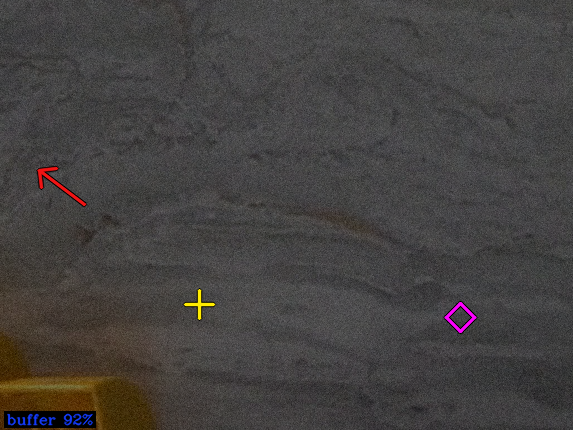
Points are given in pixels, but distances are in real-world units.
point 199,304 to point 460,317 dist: 6.0 cm
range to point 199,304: 20.3 cm
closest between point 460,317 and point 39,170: point 460,317
